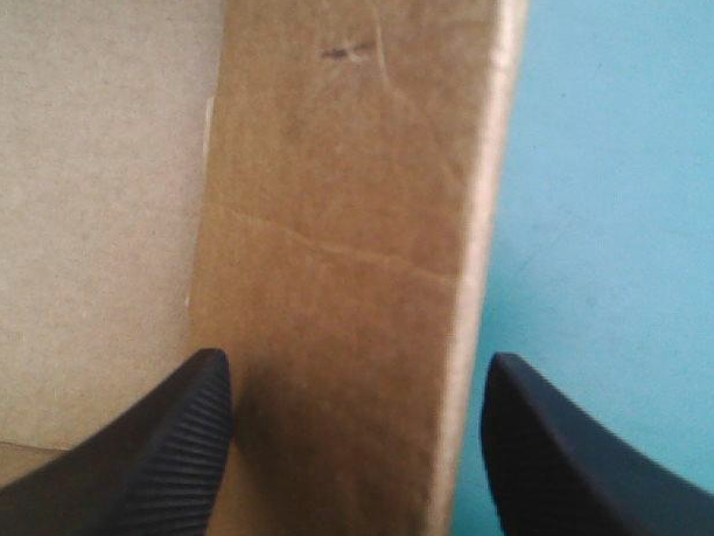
Input: How far away from the viewer does point x=176, y=137 sit in millimeters?
Output: 177
Input: Tell me if the tray floor at x=83, y=197 is farther away than point x=230, y=96. Write 1 for yes and 0 for no.
Output: 1
Input: In this photo, does point x=596, y=172 lie less than 400 mm from the point the shot was taken from? Write 1 for yes and 0 for no.
Output: 1
